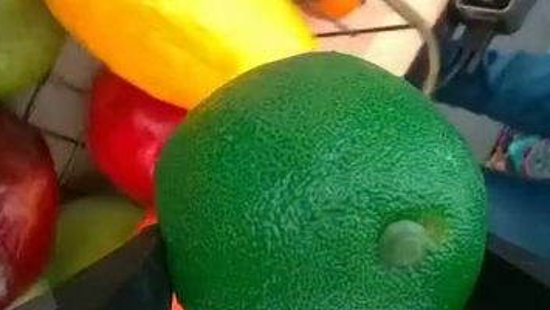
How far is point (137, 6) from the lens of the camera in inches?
5.85

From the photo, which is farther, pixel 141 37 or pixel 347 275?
pixel 141 37

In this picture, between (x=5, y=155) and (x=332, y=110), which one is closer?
(x=332, y=110)

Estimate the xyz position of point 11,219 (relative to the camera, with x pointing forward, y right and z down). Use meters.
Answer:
(0.170, -0.091, 0.022)

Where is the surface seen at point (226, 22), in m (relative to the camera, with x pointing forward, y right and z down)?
(0.156, -0.015, -0.041)

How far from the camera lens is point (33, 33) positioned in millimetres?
181

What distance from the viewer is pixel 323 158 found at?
0.080m

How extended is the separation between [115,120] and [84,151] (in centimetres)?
6.4

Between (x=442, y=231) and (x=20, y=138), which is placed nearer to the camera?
(x=442, y=231)

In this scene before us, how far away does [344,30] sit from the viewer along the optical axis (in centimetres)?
33.8

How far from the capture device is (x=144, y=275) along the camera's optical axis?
0.083 meters

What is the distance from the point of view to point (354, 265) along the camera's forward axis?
0.080 meters

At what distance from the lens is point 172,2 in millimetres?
149

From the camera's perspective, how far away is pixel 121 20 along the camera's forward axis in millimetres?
151

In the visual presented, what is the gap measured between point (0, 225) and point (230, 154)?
0.399ft

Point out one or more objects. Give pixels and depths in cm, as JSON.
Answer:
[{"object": "round green citrus fruit", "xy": [318, 217], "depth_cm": 7.9}]

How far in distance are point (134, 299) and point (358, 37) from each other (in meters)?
0.302

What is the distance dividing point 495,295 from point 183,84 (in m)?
0.114
